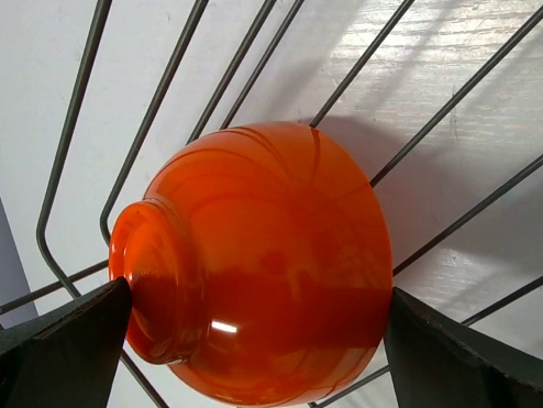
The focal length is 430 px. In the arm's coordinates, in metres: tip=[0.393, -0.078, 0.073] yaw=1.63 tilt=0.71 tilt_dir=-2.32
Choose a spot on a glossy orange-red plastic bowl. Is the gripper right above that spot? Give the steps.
Glossy orange-red plastic bowl: pixel (251, 251)
Going straight down, the gripper lands at: (256, 293)
Error right in the picture ≈ 0.012 m
Error up in the picture ≈ 0.025 m
Picture right, in the arm's axes = (cos(yaw), sin(yaw)) = (cos(1.63), sin(1.63)) = (-0.059, 0.998)
Picture up, in the arm's axes = (-sin(yaw), cos(yaw)) = (-0.998, -0.059)
Move = error right × picture right + error up × picture up = 0.012 × (-0.059, 0.998) + 0.025 × (-0.998, -0.059) = (-0.026, 0.011) m
Goal = tip + move = (0.393, -0.078) + (-0.026, 0.011) = (0.367, -0.067) m
Length of the move = √((-0.026)² + 0.011²) = 0.028 m
Lined up (within 0.02 m)? 0.028 ≥ 0.02, so no
